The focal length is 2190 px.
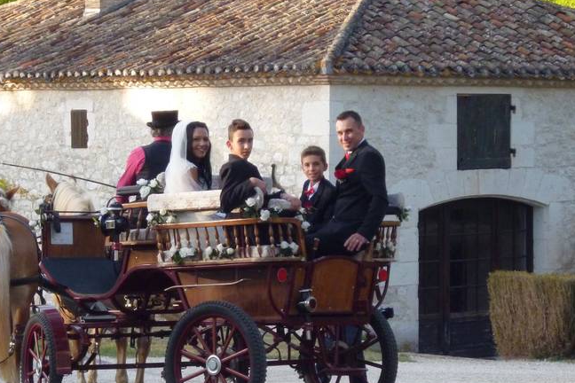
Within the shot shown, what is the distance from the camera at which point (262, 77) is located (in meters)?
31.2

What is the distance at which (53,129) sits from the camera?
37.0 metres

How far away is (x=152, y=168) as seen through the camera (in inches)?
673

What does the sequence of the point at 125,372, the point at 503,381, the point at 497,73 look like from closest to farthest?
the point at 125,372, the point at 503,381, the point at 497,73

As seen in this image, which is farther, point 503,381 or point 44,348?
point 503,381

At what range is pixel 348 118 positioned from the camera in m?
14.4

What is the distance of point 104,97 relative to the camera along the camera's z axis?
116 feet

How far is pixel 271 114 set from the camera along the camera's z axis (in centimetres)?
3155

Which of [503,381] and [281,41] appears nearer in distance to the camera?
[503,381]

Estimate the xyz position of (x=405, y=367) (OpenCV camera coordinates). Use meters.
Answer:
(1.32, 1.98, 24.62)

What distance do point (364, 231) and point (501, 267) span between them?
810 inches

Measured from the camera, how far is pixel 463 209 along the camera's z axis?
3344 centimetres

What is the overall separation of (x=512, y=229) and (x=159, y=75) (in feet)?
20.0

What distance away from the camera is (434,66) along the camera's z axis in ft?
101

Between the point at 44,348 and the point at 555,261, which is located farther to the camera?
the point at 555,261

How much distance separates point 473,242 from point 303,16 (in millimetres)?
4385

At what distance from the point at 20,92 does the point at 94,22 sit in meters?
2.35

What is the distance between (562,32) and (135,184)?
18995mm

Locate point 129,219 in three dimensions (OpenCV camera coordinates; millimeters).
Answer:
(-1122, 198, 15513)

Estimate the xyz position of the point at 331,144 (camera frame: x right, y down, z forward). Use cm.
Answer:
(61, -64, 3024)

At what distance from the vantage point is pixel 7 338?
15789 millimetres

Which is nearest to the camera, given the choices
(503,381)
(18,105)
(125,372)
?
(125,372)

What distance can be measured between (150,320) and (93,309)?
428 mm
